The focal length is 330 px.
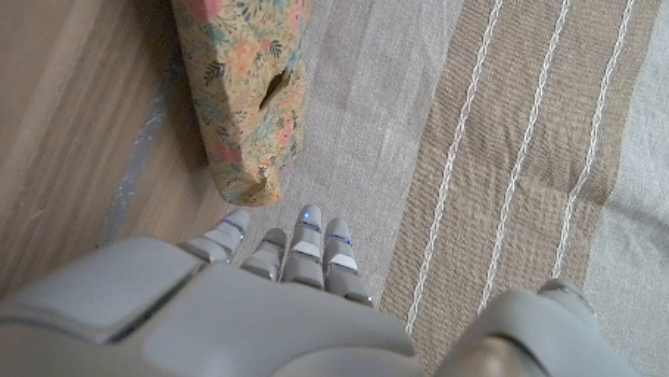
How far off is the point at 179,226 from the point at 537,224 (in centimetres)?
51.9

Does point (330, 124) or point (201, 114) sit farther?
point (330, 124)

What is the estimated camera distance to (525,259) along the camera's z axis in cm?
50.9

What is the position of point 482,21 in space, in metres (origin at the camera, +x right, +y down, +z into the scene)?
(0.241, -0.249, 0.527)

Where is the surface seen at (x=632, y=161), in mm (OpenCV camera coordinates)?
(500, -42, 516)

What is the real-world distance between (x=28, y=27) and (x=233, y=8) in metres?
0.09

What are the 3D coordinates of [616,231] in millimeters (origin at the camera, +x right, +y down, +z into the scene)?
(478, 68, 518)

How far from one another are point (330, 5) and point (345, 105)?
146mm

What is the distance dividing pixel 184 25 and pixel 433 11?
452mm

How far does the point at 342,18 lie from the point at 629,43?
0.49 m

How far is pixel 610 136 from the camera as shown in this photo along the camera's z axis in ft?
1.70

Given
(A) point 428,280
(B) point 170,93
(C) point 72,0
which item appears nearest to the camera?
(C) point 72,0

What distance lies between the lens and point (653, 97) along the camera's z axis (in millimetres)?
530

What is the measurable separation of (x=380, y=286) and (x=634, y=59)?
0.56 m

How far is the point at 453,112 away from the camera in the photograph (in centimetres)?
51.7

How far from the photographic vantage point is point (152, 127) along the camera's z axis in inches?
9.32

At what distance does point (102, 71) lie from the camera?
178 millimetres

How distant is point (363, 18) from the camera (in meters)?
0.52

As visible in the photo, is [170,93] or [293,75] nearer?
[170,93]

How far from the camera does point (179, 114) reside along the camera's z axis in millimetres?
265

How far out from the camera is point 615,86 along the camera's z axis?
0.53 m

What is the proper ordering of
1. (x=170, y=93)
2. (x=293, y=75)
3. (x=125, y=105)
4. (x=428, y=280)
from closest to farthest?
1. (x=125, y=105)
2. (x=170, y=93)
3. (x=293, y=75)
4. (x=428, y=280)

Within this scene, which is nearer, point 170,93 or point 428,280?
point 170,93
